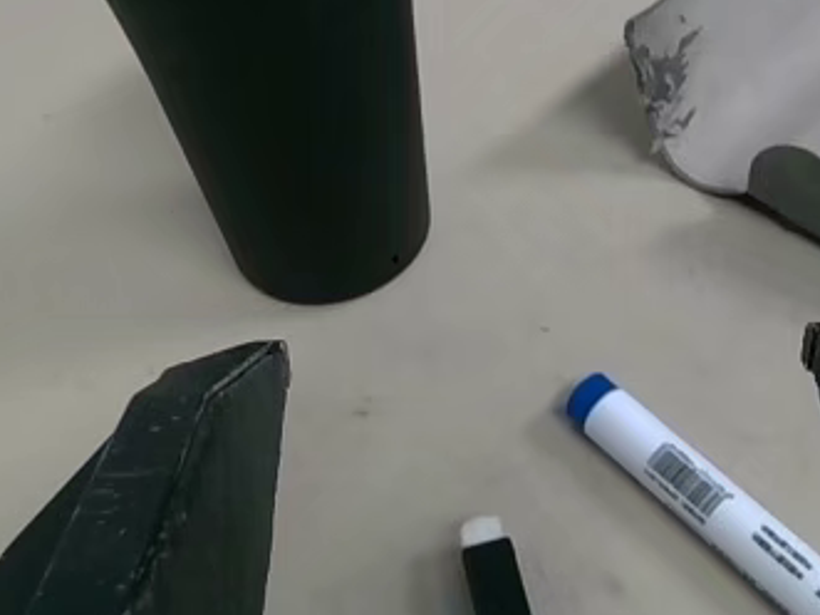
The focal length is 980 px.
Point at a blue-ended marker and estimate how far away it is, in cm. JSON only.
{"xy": [662, 462], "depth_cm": 20.3}
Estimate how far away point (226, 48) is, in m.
0.196
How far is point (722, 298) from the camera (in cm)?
24.6
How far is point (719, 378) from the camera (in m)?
0.229
